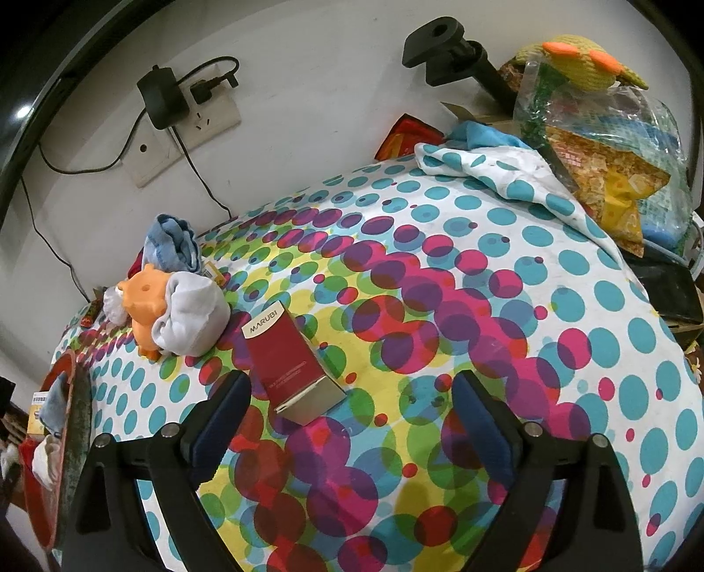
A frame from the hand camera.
Do you think the grey-white sock roll at (x=194, y=317) or the red box marked MARUBI at (x=291, y=361) is closer to the camera?
Answer:
The red box marked MARUBI is nearer.
Compared with the polka-dot tablecloth at (x=440, y=308), is the blue rolled sock at (x=172, y=244) farther from the camera?
Answer:
Yes.
How far off is the orange toy at (x=148, y=304) from the red box marked MARUBI at (x=291, y=361)?
Answer:
Around 129 millimetres.
Tell which is farther away: the spot at pixel (x=313, y=414) or the orange toy at (x=148, y=304).
Answer:
The orange toy at (x=148, y=304) is further.
Compared with the spot at pixel (x=161, y=111), is the spot at pixel (x=373, y=444) closer to the camera?
Answer:
Yes.
For the log: distance between the polka-dot tablecloth at (x=440, y=308) and the blue rolled sock at (x=172, y=244)?
Answer:
The distance is about 207 millimetres.
Please report the distance between the lens and the spot at pixel (x=377, y=165).
Answer:
Somewhere near 304 millimetres.
